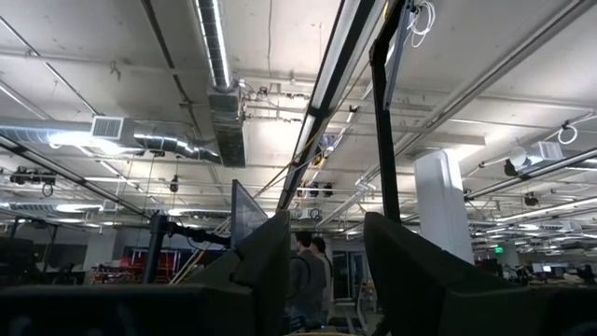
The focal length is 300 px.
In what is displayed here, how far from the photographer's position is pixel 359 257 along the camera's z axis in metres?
4.376

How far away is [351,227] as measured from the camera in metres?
4.839

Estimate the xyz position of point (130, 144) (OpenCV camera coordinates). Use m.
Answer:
(-1.651, -0.261, 2.897)

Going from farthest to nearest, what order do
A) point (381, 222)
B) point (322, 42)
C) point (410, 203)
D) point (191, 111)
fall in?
point (410, 203), point (191, 111), point (322, 42), point (381, 222)

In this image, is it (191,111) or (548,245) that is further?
(548,245)

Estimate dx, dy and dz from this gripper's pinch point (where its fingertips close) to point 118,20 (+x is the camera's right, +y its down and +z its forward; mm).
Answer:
(-1278, -1066, 1959)

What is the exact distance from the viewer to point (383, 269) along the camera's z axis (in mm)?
86

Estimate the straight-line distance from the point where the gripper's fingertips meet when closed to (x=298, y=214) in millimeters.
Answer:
5069

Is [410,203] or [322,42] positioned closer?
[322,42]

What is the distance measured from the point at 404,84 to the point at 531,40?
0.929 meters

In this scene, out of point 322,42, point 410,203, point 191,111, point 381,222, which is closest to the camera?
point 381,222

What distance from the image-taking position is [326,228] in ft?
16.314

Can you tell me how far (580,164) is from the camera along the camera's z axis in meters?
3.567

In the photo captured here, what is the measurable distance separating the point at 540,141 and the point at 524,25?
2.035 m

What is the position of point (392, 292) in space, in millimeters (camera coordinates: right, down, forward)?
(24, 33, 81)

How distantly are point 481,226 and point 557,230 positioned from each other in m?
1.207

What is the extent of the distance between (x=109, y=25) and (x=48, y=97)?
4.311 feet

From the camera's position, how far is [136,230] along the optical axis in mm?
4917

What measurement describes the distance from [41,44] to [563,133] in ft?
16.695

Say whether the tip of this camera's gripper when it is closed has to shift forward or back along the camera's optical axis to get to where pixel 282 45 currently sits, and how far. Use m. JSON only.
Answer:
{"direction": "forward", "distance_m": 2.141}

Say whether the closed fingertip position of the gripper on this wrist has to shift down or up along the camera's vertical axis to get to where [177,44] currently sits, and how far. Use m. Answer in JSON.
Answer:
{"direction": "up", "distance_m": 0.985}

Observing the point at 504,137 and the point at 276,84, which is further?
the point at 504,137

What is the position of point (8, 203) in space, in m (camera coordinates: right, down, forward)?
(-4.320, 0.469, 4.420)

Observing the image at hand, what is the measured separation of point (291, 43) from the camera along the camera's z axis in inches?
87.81

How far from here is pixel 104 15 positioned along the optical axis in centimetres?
203.8

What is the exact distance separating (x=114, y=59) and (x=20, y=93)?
1.162 m

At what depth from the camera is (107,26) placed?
6.975ft
